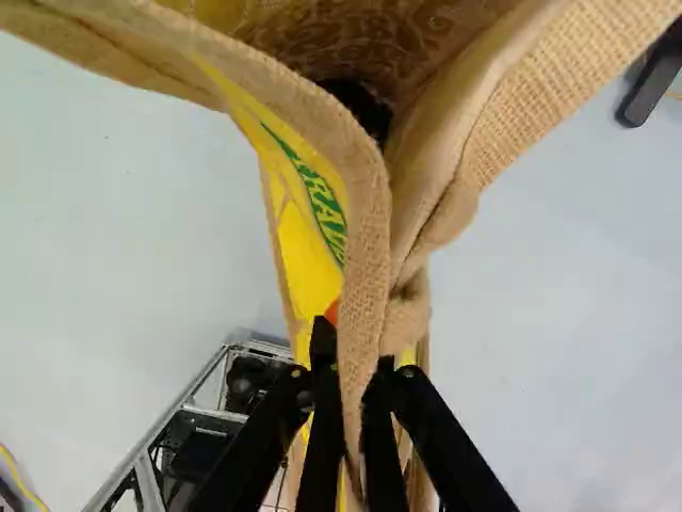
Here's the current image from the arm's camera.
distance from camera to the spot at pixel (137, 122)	24.7 in
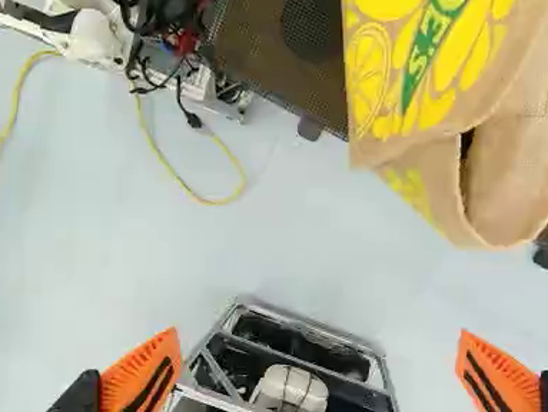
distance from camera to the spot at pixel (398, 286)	43.9 in
